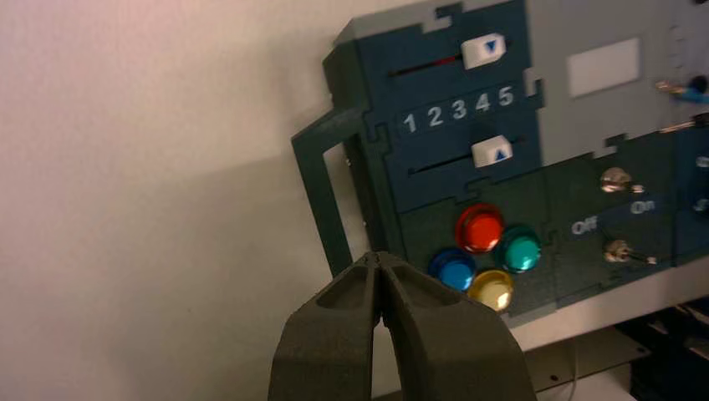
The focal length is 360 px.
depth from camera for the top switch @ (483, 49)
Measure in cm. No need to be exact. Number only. 19
